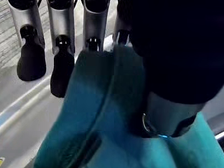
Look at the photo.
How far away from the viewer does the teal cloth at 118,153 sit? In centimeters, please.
~7.7 centimeters
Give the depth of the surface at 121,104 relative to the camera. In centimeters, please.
~9.1 centimeters
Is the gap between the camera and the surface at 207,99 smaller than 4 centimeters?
no
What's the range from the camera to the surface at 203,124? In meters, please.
~0.091 meters
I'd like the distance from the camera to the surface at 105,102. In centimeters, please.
~9.1 centimeters
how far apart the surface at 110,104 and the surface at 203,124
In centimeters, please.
~4.6 centimeters
